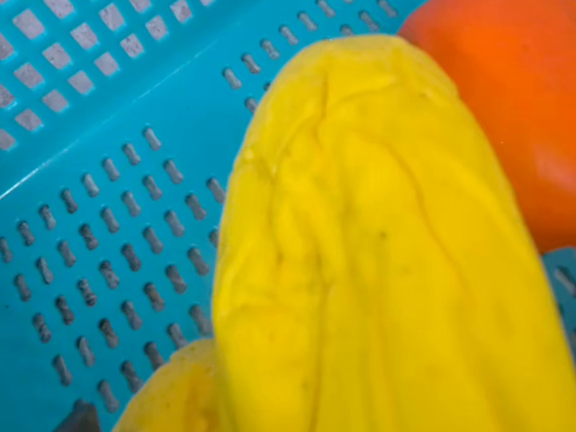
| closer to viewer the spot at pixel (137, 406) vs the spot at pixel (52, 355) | The spot at pixel (137, 406). |
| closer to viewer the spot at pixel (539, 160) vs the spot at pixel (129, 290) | The spot at pixel (539, 160). |
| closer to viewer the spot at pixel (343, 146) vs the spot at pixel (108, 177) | The spot at pixel (343, 146). |
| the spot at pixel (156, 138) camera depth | 7.1 inches. |
